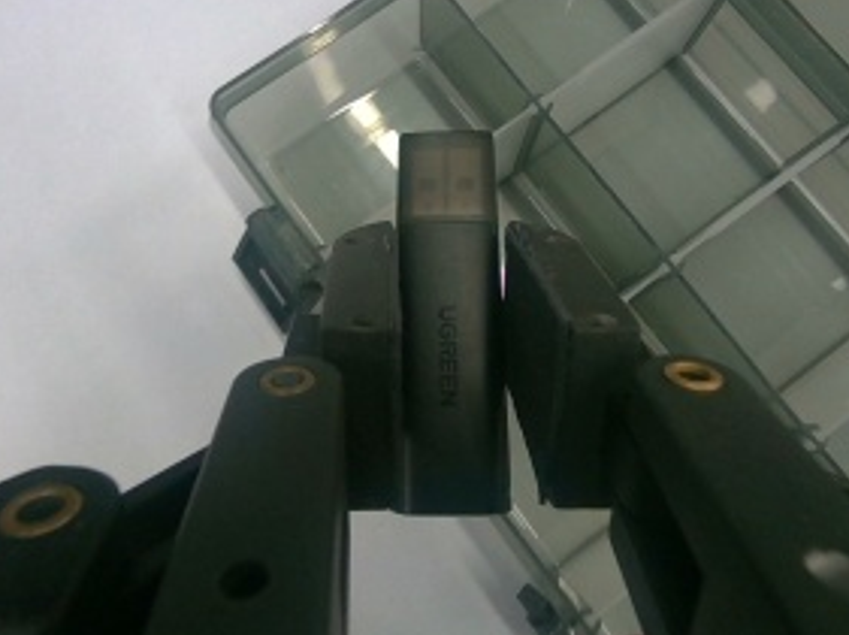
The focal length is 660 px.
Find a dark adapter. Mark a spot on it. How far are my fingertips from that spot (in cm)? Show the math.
Where the fingertips would meet: at (455, 331), depth ~ 11.2 cm
Dark adapter: at (451, 458), depth ~ 9.2 cm
Forward = object depth - fingertip depth = 9.2 - 11.2 = -2.0 cm
Right of the fingertips ~ -0.2 cm
Down from the fingertips ~ 1.7 cm
Straight-line distance = sqrt(forward**2 + right**2 + down**2) = sqrt((-2.0)**2 + (-0.2)**2 + 1.7**2) = 2.6 cm
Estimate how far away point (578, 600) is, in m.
0.136
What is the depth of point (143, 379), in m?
0.188
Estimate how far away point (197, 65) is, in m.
0.206
